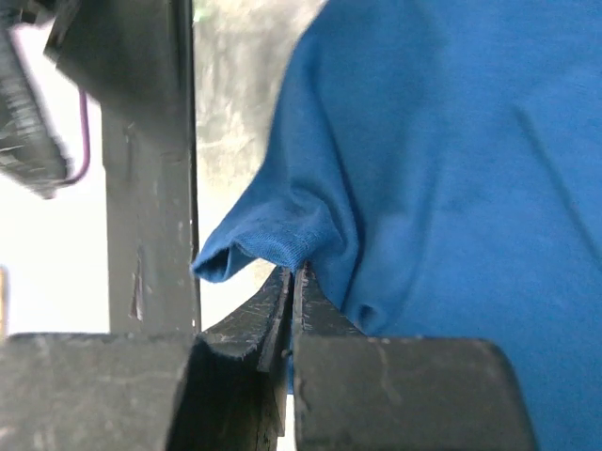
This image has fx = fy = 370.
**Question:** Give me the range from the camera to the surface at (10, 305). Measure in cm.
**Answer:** Roughly 51.2 cm.

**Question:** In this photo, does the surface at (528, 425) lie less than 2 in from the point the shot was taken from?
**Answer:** Yes.

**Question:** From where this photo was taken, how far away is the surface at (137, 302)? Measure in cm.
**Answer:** 30.7 cm, roughly.

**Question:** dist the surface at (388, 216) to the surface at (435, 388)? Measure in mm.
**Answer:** About 141 mm.

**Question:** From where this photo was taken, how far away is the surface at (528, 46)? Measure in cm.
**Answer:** It's roughly 14.7 cm from the lens.

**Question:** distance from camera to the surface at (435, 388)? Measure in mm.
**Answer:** Approximately 31 mm.

